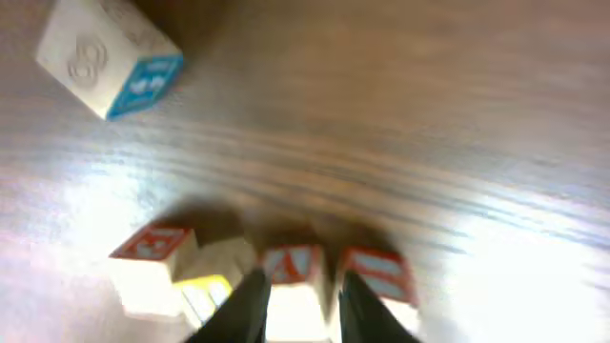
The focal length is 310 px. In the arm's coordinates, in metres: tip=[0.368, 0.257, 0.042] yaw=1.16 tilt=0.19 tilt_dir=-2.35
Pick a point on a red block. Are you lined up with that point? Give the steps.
Red block: pixel (294, 276)
Going straight down, the gripper lands at: (321, 210)
Offset right in the picture ≈ -0.008 m
Offset up in the picture ≈ -0.019 m
Picture right, in the arm's axes = (cos(yaw), sin(yaw)) = (cos(1.16), sin(1.16)) = (0.399, 0.917)
Picture up, in the arm's axes = (-sin(yaw), cos(yaw)) = (-0.917, 0.399)
Move = offset right × picture right + offset up × picture up = -0.008 × (0.399, 0.917) + (-0.019) × (-0.917, 0.399) = (0.014, -0.015) m
New position = tip + move = (0.368, 0.257) + (0.014, -0.015) = (0.382, 0.242) m
Length of the move = √(0.014² + (-0.015)²) = 0.021 m
Lined up (within 0.02 m)? 0.021 ≥ 0.02, so no
